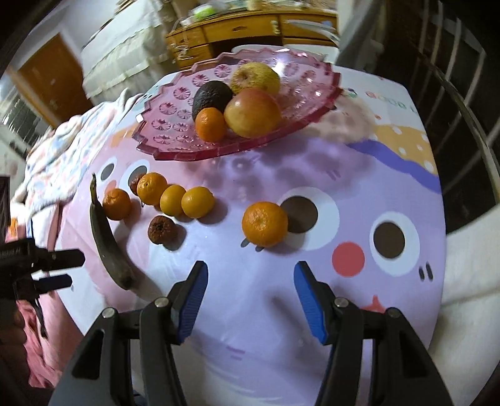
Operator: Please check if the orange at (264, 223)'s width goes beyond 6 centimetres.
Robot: no
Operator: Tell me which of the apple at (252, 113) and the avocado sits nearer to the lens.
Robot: Of the two, the apple at (252, 113) and the avocado, the one nearest the camera is the apple.
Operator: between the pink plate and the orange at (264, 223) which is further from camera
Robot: Between the pink plate and the orange at (264, 223), the greater distance from the camera belongs to the pink plate.
